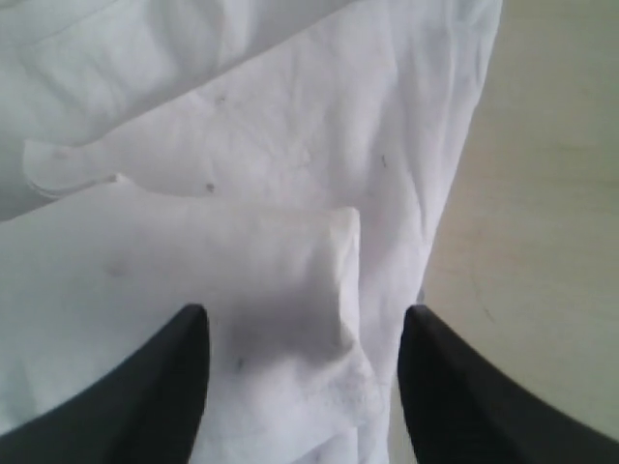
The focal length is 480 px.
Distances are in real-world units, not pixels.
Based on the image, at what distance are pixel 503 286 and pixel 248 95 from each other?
0.118 m

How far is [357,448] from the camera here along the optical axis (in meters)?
0.166

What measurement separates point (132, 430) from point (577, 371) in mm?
149

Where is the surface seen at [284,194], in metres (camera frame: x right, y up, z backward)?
(-0.009, 0.007, -0.184)

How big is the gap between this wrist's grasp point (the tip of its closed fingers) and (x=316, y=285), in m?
0.019

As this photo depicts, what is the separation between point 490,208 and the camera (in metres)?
0.170

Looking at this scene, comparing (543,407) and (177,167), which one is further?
(177,167)

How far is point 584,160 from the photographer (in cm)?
16.3

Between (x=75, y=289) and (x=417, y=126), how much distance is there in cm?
12.9

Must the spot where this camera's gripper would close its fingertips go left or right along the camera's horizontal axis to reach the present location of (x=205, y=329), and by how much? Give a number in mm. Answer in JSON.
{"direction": "left", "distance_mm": 22}

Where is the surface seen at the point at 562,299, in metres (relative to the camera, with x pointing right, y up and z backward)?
(0.086, -0.029, -0.163)

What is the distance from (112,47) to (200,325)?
152 millimetres

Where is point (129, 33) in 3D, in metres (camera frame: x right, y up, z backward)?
(-0.076, 0.076, -0.205)

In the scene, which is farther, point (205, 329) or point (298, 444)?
point (298, 444)

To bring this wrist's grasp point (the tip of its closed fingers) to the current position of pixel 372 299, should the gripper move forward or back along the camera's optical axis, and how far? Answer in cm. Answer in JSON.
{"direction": "forward", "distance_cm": 5.1}

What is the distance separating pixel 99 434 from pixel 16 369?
0.118 meters

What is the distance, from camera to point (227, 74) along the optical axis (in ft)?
0.621

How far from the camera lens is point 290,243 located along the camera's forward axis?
137mm

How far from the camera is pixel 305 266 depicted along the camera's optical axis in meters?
0.135

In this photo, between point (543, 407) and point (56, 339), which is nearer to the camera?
point (543, 407)

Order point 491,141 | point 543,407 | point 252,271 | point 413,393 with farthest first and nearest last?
point 491,141
point 252,271
point 413,393
point 543,407

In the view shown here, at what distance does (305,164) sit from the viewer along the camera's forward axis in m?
0.182

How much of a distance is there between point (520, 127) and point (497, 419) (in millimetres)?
124

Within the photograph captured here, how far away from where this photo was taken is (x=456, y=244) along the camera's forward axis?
172 mm

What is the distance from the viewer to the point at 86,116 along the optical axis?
0.688 ft

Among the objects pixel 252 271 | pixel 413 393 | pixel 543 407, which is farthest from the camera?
pixel 252 271

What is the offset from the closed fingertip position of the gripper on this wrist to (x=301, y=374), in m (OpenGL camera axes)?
(-0.001, -0.017, -0.023)
